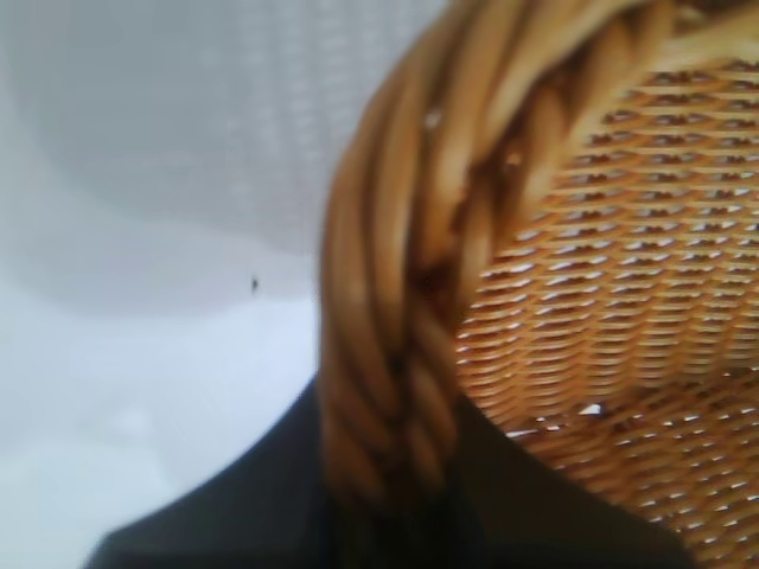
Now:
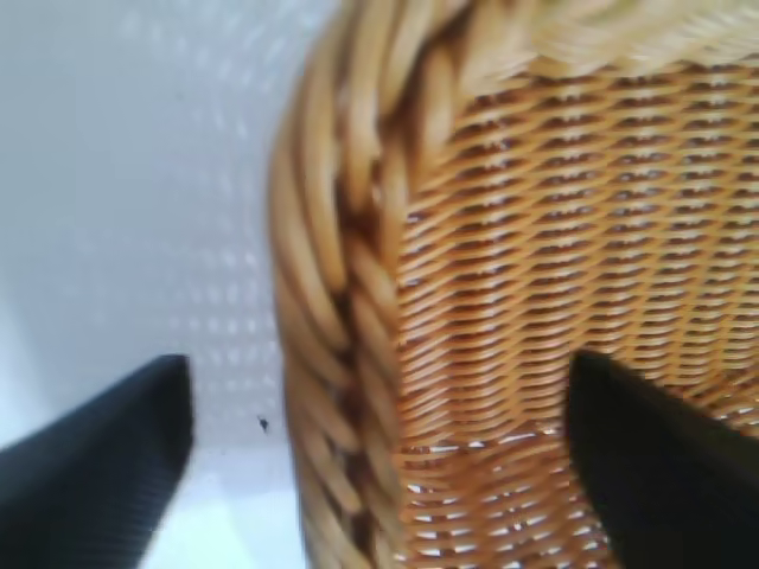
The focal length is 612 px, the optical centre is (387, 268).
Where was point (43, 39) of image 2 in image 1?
out of view
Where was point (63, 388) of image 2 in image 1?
[98, 234]
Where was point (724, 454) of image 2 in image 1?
on the gripper
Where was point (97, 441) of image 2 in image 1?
on the gripper
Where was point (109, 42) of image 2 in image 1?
out of view
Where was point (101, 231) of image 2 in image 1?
[166, 79]
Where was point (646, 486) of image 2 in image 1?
on the gripper
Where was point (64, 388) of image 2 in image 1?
[100, 234]
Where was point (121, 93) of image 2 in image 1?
out of view
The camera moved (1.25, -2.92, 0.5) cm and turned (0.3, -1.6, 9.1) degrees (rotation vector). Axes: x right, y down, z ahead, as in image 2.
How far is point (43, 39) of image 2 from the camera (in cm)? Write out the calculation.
In image 1: out of view, so can't triangulate
Depth: about 13.3 cm
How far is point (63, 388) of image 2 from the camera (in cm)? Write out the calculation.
In image 1: (98, 234)
Lens distortion: small
Without the rotation = (98, 234) rotated by (-0.3, 1.6, -9.1) degrees = (117, 282)
Disparity in y = 282 - 388 = -106 px
Pixels from centre = 282 - 268 = 14 px
Depth = (focal length * move down - pixels from centre * move ahead) / disparity = (612 * (-2.92) - 14 * 0.5) / (-106) = (-1787.04 - 7) / (-106) = -1794.04 / (-106) = 16.9 cm
